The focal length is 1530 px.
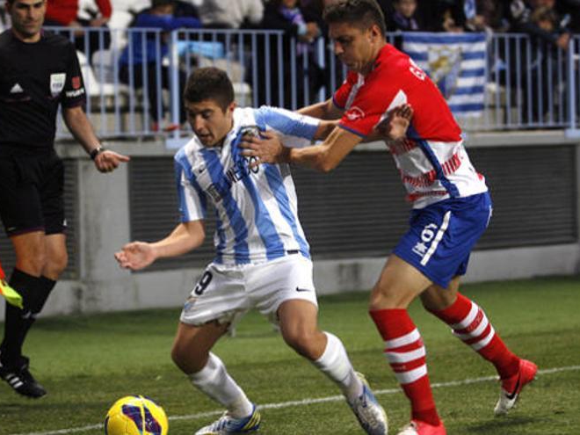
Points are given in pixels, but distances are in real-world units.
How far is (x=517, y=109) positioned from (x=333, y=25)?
32.6 ft

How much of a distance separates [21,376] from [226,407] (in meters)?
2.07

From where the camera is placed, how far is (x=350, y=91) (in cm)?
761

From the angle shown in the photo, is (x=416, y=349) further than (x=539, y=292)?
No

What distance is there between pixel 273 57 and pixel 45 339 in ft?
13.4

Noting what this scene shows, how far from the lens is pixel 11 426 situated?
8.02 m

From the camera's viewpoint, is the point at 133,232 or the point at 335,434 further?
the point at 133,232

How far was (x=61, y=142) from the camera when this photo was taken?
540 inches

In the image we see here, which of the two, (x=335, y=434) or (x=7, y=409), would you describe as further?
(x=7, y=409)

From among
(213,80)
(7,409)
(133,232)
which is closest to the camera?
(213,80)

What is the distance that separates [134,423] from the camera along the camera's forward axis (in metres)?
6.86

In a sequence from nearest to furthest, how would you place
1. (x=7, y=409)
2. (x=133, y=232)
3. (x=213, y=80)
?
1. (x=213, y=80)
2. (x=7, y=409)
3. (x=133, y=232)

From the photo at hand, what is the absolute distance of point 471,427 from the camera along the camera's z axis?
7.47 meters

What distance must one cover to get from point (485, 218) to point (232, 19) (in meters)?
8.34

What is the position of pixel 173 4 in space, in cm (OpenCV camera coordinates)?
(-113, -206, 1486)

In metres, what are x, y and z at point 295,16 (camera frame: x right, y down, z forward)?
(0.06, -1.99, 15.14)

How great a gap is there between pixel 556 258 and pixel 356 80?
9.69 m

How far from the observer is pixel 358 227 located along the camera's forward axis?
51.1 feet

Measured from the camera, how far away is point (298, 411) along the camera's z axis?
26.7ft

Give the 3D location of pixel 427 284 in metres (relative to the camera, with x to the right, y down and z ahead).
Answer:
(0.64, 0.31, 7.16)

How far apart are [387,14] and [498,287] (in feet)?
9.84

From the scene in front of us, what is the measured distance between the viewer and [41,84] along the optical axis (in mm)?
9258

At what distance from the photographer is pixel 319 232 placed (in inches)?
601
